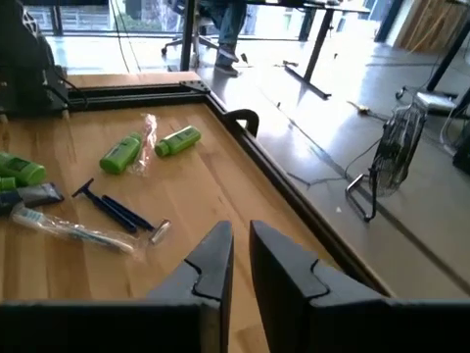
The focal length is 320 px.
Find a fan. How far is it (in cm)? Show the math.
Pixel: (402, 126)
Endpoints: (358, 212), (421, 107)
Size in pixels = sqrt((421 - 358)^2 + (212 - 107)^2) = 122 px
Actual size: about 68.3 cm
Depth = focal length * actual size / size in pixels = 320 * 68.3 / 122 = 179.1 cm
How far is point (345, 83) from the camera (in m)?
3.51
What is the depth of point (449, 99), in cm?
318.5
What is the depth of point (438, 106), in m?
3.01
